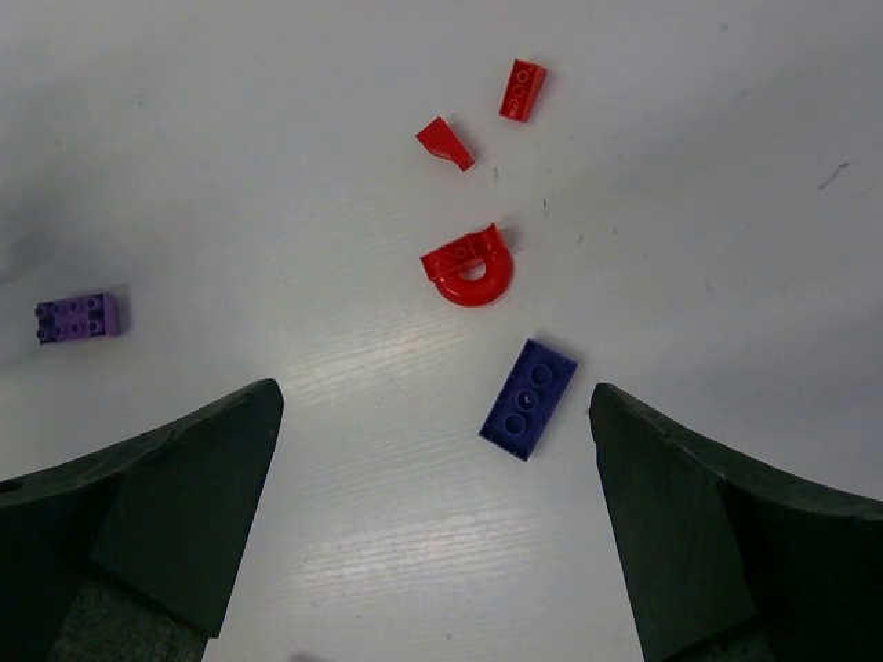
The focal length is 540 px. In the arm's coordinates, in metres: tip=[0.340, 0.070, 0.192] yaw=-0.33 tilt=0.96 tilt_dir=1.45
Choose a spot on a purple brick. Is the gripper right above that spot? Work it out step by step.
Purple brick: pixel (75, 317)
Where the gripper would land: (533, 376)
Error right in the picture ≈ -0.326 m
Error up in the picture ≈ 0.041 m
Picture right, in the arm's axes = (cos(yaw), sin(yaw)) = (cos(-0.33), sin(-0.33)) = (0.946, -0.324)
Picture up, in the arm's axes = (-sin(yaw), cos(yaw)) = (0.324, 0.946)
Move = error right × picture right + error up × picture up = -0.326 × (0.946, -0.324) + 0.041 × (0.324, 0.946) = (-0.295, 0.144) m
Target = tip + move = (0.340, 0.070) + (-0.295, 0.144) = (0.045, 0.214) m
Distance to move = √((-0.295)² + 0.144²) = 0.328 m
Lined up (within 0.02 m)? 0.328 ≥ 0.02, so no
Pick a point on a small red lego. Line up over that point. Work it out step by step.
Small red lego: pixel (526, 79)
Where the gripper would land: (533, 376)
Error right in the picture ≈ 0.000 m
Error up in the picture ≈ 0.171 m
Picture right, in the arm's axes = (cos(yaw), sin(yaw)) = (cos(-0.33), sin(-0.33)) = (0.946, -0.324)
Picture up, in the arm's axes = (-sin(yaw), cos(yaw)) = (0.324, 0.946)
Move = error right × picture right + error up × picture up = 0.000 × (0.946, -0.324) + 0.171 × (0.324, 0.946) = (0.055, 0.162) m
Target = tip + move = (0.340, 0.070) + (0.055, 0.162) = (0.395, 0.232) m
Distance to move = √(0.055² + 0.162²) = 0.171 m
Lined up before moving (within 0.02 m)? 0.171 ≥ 0.02, so no
